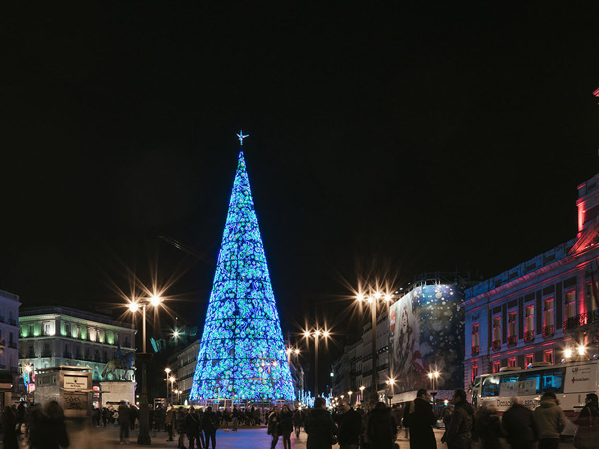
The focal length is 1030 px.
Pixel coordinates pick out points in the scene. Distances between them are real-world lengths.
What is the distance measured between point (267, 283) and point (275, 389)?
621 centimetres

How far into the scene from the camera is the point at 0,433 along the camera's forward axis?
76.0 feet

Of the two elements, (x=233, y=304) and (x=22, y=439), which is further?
(x=233, y=304)

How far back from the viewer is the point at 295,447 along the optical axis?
34.2 meters

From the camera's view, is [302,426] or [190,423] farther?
[302,426]

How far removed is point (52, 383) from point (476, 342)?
1565 inches

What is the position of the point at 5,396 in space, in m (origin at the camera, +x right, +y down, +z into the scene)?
(-11.96, 6.98, 41.96)

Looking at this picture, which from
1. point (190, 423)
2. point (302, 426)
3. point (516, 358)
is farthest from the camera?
point (516, 358)

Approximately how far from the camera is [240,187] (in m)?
62.5

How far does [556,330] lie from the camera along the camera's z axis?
6233 cm

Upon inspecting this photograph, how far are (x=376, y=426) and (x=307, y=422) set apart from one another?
1.20 meters

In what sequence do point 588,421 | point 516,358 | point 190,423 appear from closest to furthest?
point 588,421 < point 190,423 < point 516,358

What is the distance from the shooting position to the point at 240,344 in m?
60.1

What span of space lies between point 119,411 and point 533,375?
16.4 metres

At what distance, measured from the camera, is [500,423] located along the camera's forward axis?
16.9 m

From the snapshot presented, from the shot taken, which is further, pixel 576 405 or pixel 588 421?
pixel 576 405

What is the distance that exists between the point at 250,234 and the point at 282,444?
25.8m

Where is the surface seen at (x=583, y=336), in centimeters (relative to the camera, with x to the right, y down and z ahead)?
(1585, 622, 5790)

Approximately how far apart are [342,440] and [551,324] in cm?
5019

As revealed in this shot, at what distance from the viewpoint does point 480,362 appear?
75.8 meters

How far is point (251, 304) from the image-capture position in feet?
199

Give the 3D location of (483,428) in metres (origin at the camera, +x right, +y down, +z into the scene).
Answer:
(2.94, 3.26, 16.64)

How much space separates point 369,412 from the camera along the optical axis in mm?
16379
